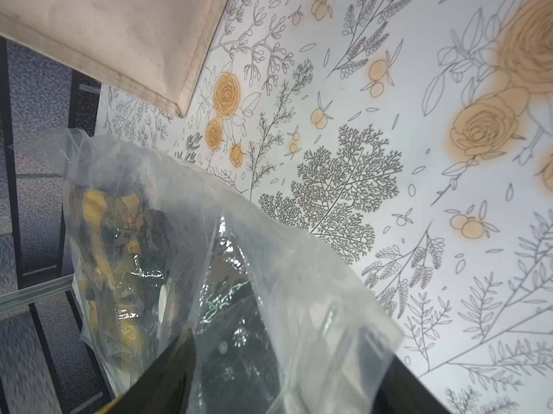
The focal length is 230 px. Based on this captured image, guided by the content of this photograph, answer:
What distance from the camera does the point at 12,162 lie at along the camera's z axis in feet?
1.421

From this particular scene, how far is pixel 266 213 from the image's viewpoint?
22.4cm

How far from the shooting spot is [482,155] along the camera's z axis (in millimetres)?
130

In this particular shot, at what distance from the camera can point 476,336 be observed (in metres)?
0.143

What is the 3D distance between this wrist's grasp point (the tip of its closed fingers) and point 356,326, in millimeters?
113

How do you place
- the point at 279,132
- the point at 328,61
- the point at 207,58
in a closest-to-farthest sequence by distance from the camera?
the point at 328,61
the point at 279,132
the point at 207,58

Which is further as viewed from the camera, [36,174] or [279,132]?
[36,174]

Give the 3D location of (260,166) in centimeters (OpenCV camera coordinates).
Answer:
(-1.6, -3.6, 22.1)

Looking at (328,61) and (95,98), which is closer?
(328,61)

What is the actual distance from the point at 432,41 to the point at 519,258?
123mm

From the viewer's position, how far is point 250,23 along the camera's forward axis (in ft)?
0.670

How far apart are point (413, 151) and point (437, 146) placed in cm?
1.2

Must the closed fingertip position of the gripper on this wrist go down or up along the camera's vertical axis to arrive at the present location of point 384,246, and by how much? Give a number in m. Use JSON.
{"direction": "up", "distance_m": 0.025}

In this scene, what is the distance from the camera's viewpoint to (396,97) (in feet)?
0.490

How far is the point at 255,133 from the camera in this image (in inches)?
8.57

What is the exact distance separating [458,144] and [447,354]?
125 millimetres

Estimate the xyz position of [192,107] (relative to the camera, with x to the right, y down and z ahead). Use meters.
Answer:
(-0.096, -0.106, 0.265)

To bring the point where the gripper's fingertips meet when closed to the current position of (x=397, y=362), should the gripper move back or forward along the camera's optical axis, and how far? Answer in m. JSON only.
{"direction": "back", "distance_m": 0.020}

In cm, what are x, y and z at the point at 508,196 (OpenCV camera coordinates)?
(12.4, -0.5, 12.6)

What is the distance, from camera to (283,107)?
0.197 meters

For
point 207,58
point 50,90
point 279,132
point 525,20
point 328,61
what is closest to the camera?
point 525,20

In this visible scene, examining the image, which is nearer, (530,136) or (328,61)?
(530,136)

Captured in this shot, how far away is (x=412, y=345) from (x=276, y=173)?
0.524ft

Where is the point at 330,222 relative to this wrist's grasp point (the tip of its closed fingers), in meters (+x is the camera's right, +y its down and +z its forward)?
(0.045, -0.039, 0.092)

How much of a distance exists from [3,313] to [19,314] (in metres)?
0.033

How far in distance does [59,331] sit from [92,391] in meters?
0.191

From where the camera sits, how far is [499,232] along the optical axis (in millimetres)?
130
